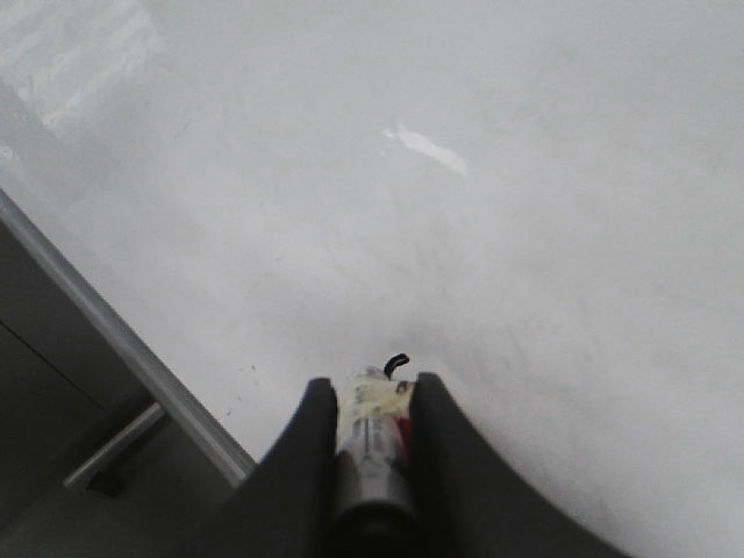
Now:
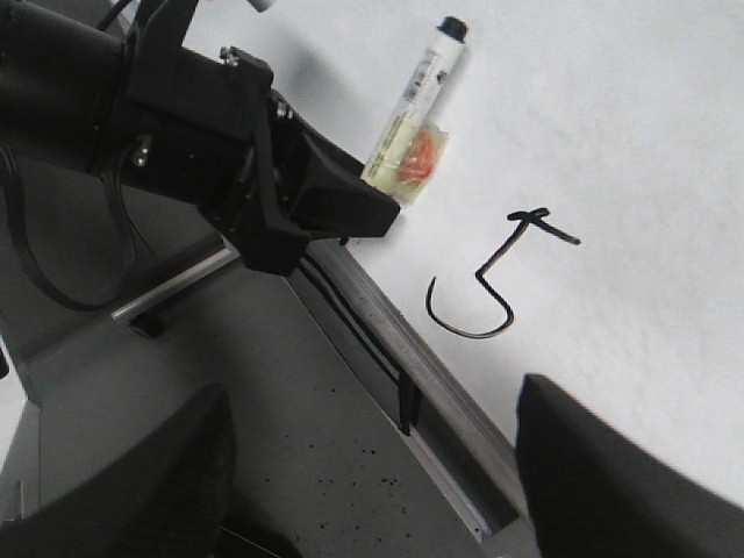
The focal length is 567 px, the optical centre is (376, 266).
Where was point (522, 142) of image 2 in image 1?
[364, 281]
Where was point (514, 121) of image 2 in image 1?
[351, 259]
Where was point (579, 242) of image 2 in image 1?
hidden
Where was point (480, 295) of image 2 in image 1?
hidden
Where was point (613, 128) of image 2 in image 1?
[448, 255]
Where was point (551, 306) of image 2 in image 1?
hidden
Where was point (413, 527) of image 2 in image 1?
out of view
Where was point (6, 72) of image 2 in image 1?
moved
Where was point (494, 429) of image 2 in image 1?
out of view
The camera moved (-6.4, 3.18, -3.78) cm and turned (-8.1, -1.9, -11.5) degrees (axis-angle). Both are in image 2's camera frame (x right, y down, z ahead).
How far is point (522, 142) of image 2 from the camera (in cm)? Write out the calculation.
In image 1: (364, 281)
Lens distortion: small
With the camera's turn undone = (364, 281) rotated by (8.1, 1.9, 11.5) degrees = (388, 200)
Parallax in x = 388 - 522 = -134 px
Pixels from centre = 388 - 376 = 12 px
Depth = (focal length * move right - pixels from centre * move ahead) / parallax = (567 * (-6.4) - 12 * (-3.78)) / (-134) = (-3628.8 - (-45.36)) / (-134) = -3583.44 / (-134) = 26.7 cm
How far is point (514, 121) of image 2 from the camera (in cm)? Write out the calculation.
In image 1: (351, 259)
Lens distortion: small
With the camera's turn undone = (351, 259) rotated by (8.1, 1.9, 11.5) degrees = (380, 176)
Parallax in x = 380 - 514 = -134 px
Pixels from centre = 380 - 376 = 4 px
Depth = (focal length * move right - pixels from centre * move ahead) / parallax = (567 * (-6.4) - 4 * (-3.78)) / (-134) = (-3628.8 - (-15.12)) / (-134) = -3613.68 / (-134) = 27.0 cm
